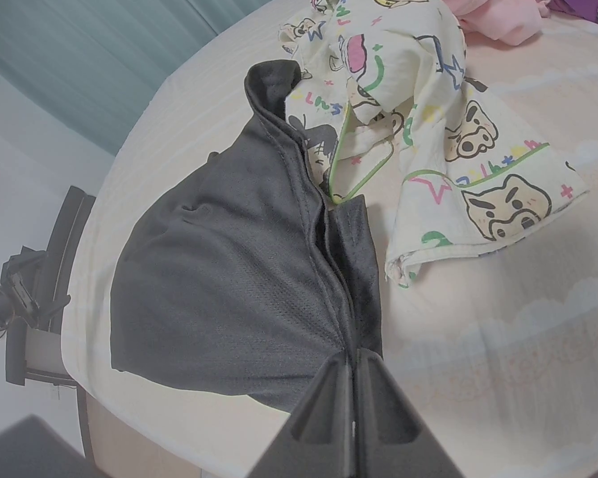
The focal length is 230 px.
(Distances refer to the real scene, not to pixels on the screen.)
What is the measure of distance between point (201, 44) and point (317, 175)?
1742 millimetres

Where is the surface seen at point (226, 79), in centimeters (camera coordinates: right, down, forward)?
(-15.5, -31.1, 40.4)

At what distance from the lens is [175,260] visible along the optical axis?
19.3cm

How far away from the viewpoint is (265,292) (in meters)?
0.135

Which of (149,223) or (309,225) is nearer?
(309,225)

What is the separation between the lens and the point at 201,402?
0.155 m

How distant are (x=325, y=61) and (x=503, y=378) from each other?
0.236 metres

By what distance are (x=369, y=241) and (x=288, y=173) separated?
71mm

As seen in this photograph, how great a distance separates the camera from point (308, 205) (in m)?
0.135

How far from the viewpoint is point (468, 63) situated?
132mm

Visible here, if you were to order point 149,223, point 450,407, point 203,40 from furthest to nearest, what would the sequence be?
point 203,40, point 149,223, point 450,407

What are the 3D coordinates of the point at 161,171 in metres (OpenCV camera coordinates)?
(-0.243, -0.114, 0.377)

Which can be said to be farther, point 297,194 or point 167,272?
point 167,272

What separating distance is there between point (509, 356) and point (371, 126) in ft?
0.504

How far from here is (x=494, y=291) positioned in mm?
83

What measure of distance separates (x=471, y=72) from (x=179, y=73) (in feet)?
4.143

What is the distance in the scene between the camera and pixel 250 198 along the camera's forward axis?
0.165 metres

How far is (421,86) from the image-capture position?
0.310ft

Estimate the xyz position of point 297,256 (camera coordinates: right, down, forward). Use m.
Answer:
(-0.001, 0.010, 0.135)

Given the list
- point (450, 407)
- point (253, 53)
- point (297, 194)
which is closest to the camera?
point (450, 407)

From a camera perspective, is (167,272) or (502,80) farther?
(167,272)

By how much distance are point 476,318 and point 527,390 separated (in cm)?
4.4

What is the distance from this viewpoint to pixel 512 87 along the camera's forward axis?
0.106 m
